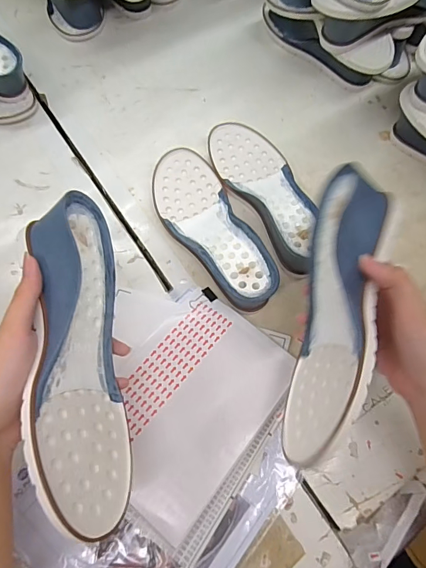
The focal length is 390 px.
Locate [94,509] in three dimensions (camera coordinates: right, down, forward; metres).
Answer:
(-0.078, 0.149, 0.257)

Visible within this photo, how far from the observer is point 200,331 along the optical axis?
427 mm

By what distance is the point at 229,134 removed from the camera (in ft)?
1.769

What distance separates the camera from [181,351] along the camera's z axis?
0.416 metres

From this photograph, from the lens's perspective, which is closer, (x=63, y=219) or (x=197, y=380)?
(x=63, y=219)

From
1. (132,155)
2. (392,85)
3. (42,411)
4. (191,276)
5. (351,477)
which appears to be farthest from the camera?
(392,85)

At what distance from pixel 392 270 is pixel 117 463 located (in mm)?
257

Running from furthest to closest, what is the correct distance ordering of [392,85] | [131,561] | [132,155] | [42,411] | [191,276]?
[392,85]
[132,155]
[191,276]
[131,561]
[42,411]

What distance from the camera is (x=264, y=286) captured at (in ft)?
1.343

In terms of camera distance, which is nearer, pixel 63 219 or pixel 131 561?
pixel 63 219

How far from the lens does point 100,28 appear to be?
2.076 ft

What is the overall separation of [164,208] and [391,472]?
385 millimetres

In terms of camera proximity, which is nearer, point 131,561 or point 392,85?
point 131,561

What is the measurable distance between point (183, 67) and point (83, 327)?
488 mm

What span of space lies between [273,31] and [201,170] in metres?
0.313

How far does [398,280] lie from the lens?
0.981 feet

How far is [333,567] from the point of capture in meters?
0.343

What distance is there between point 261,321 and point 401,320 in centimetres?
16.9

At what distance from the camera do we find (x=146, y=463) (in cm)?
36.8

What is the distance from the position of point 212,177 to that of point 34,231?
269 mm

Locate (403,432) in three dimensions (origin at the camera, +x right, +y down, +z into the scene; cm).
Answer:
(19.4, 15.0, 39.5)

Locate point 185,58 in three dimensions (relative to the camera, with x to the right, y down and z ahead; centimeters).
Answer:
(-4.3, -35.9, 61.9)

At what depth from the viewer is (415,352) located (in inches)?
11.97
